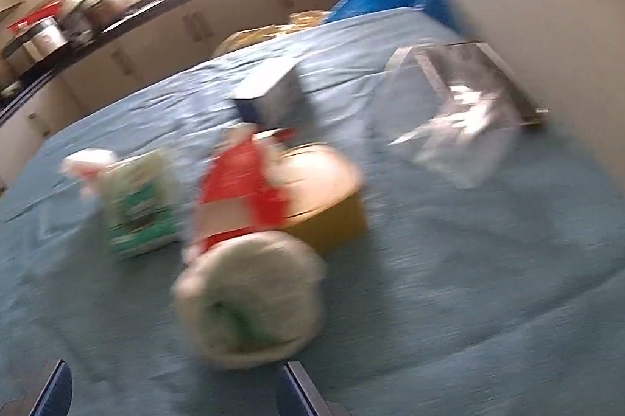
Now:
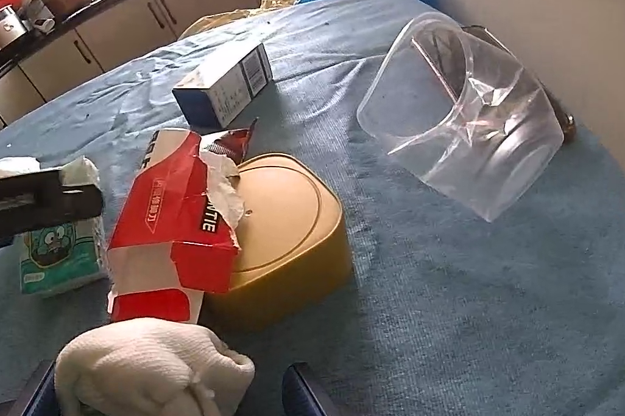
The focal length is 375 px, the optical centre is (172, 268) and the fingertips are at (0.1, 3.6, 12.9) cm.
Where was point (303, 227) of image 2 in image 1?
[332, 189]
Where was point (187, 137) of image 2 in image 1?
[246, 133]
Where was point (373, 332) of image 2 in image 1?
[383, 261]
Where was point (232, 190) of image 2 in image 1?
[280, 169]
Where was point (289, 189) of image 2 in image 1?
[322, 166]
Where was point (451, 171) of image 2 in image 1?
[439, 154]
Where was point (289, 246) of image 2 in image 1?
[323, 201]
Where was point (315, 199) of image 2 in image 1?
[341, 172]
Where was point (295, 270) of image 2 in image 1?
[328, 216]
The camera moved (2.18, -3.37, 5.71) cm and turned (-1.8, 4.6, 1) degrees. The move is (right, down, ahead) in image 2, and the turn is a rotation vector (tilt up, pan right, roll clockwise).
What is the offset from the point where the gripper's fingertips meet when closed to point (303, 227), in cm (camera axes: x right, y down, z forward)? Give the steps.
Match in image 1: (332, 189)
Lens distortion: too large to triangulate
Depth by eye ~ 12.5 cm
Right of the camera ~ 4.6 cm
Down from the camera ~ -1.4 cm
From the fingertips = (right, down, depth) - fingertips = (4.6, -1.4, 12.5) - (0.1, 3.6, 12.9) = (4.5, -5.0, -0.4) cm
Would closing now pinch that exact spot? no
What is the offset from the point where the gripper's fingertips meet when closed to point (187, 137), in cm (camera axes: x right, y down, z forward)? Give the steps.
Match in image 1: (246, 133)
Lens distortion: too large to triangulate
Depth by eye ~ 15.7 cm
Right of the camera ~ 0.7 cm
Down from the camera ~ -5.7 cm
From the fingertips = (right, down, depth) - fingertips = (0.7, -5.7, 15.7) - (0.1, 3.6, 12.9) = (0.6, -9.3, 2.8) cm
Would closing now pinch that exact spot? no
